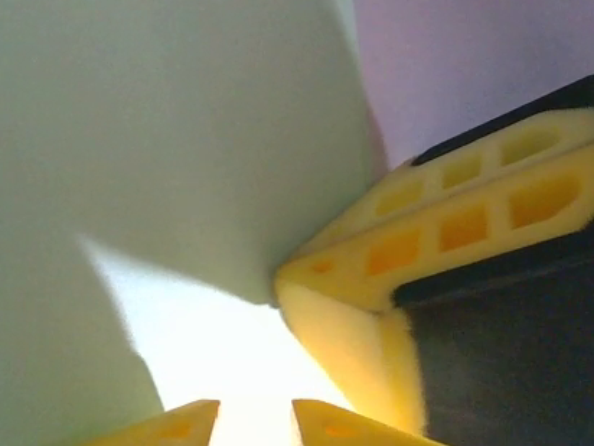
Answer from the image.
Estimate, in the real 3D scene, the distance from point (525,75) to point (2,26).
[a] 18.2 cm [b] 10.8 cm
[b] 10.8 cm
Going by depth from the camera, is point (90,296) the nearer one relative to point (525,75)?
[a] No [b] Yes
[b] Yes
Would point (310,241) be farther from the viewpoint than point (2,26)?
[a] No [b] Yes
[b] Yes
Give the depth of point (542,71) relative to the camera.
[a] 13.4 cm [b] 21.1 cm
[a] 13.4 cm
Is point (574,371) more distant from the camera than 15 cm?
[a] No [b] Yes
[a] No
